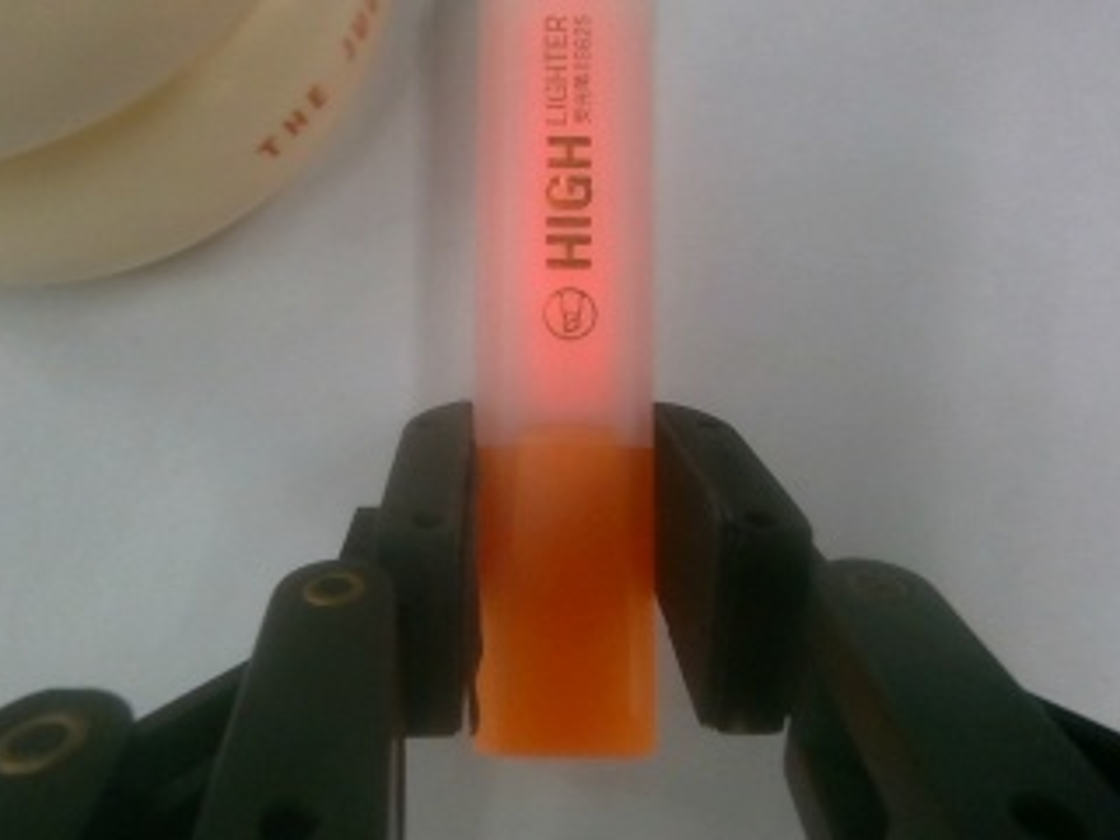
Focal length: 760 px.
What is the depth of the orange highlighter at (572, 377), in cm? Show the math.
Physical size ≈ 2.0 cm
Opposite edges: (477, 377), (649, 377)
Apparent size = 649 − 477 = 172 px
Distance from the camera = focal length × physical size ÷ apparent size = 760 × 2.0 ÷ 172 = 8.8 cm
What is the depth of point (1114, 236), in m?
0.121
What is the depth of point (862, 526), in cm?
11.4
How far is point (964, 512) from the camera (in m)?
0.115
